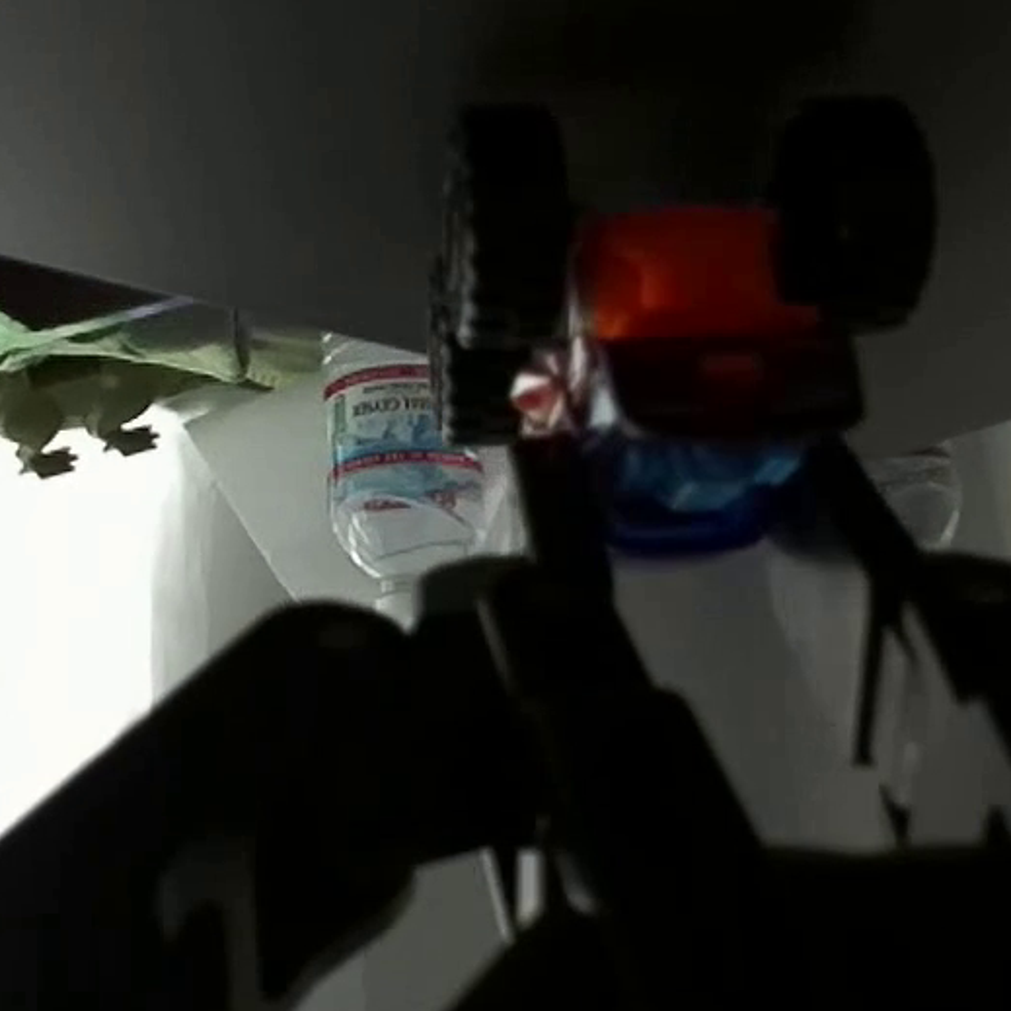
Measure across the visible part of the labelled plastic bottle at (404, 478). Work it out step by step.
True size ≈ 6.2 cm
Endpoints: (327, 481), (483, 475)
Apparent size = √((483 − 327)² + (481 − 475)²) = 156 px
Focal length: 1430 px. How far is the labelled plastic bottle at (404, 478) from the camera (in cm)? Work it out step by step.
Depth = focal length × true size ÷ apparent size = 1430 × 6.2 ÷ 156 = 56.8 cm
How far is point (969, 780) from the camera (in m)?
0.100
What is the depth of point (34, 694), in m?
0.765
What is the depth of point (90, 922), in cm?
8.8
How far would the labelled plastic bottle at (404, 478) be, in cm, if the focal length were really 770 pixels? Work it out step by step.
Depth = focal length × true size ÷ apparent size = 770 × 6.2 ÷ 156 = 30.6 cm
